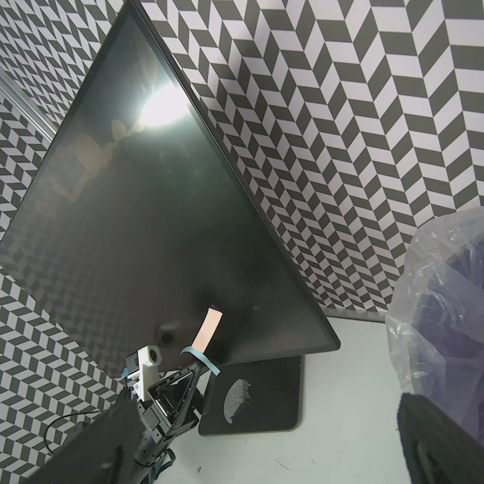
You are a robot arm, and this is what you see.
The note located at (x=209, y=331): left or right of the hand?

left

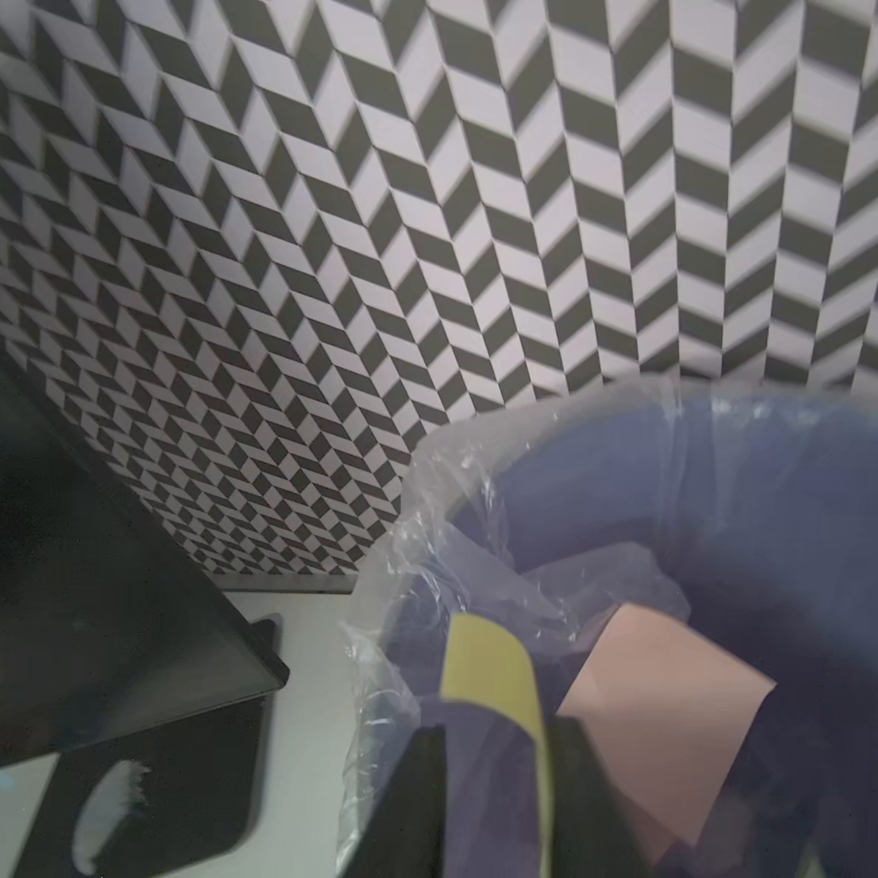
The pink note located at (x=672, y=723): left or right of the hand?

right

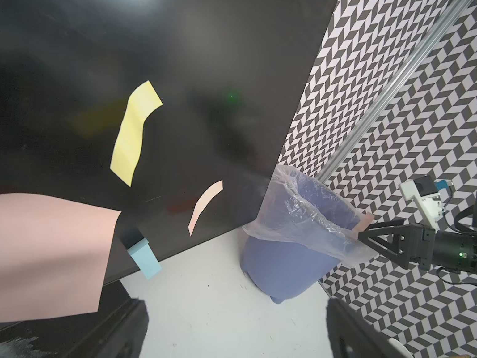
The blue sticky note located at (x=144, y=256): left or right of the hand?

left

